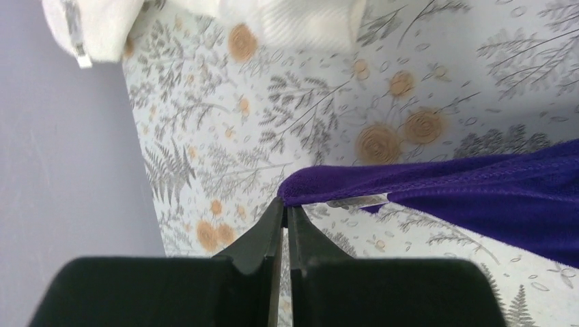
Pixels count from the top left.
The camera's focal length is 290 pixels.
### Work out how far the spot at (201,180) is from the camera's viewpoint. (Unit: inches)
Approximately 15.7 inches

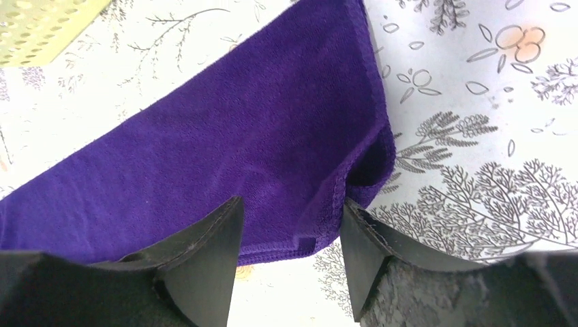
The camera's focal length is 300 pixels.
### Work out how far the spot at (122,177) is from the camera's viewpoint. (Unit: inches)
Approximately 11.3 inches

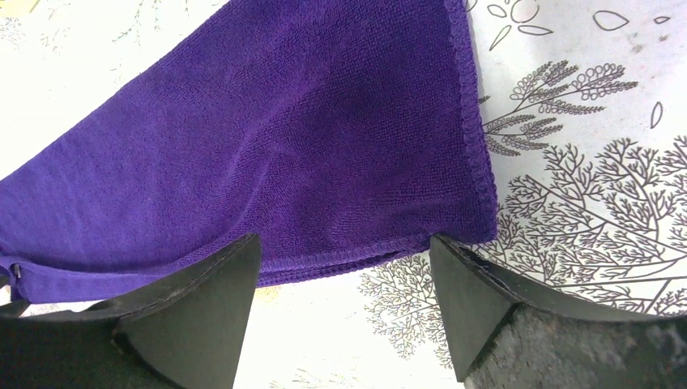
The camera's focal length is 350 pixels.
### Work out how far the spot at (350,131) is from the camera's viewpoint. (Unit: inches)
Approximately 6.1 inches

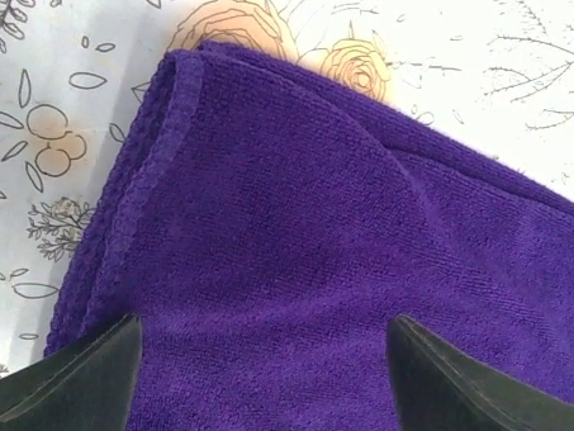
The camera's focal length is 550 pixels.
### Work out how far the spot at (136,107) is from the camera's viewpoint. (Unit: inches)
Approximately 5.7 inches

